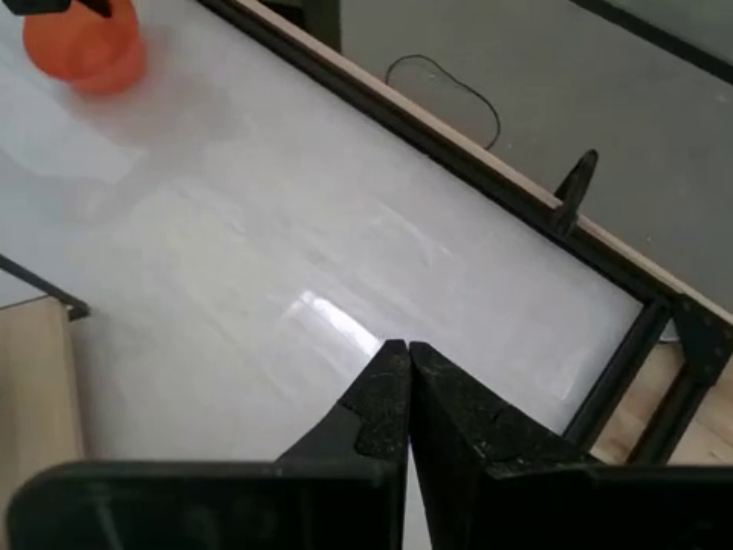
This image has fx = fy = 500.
What's the straight distance from point (x=93, y=40) over to point (x=692, y=222) in centimetres? Tell me briefly. Straight-line distance, point (x=93, y=40) to point (x=692, y=222): 148.1 centimetres.
How far does point (x=93, y=40) lie from the point of view of this shot in centimetres? Answer in a sentence. The distance from the camera to point (x=93, y=40) is 54.8 centimetres.
For this image, determine the depth of point (x=313, y=97). Give it in centimetres. Answer in a sentence. From the viewpoint of this photo, point (x=313, y=97) is 54.6 centimetres away.
Point (x=636, y=292): less than 35 centimetres from camera? Answer yes or no. No
How far is point (x=692, y=222) from me, looking through this camera in centimetres? Answer in a sentence. Point (x=692, y=222) sits 138.6 centimetres from the camera.
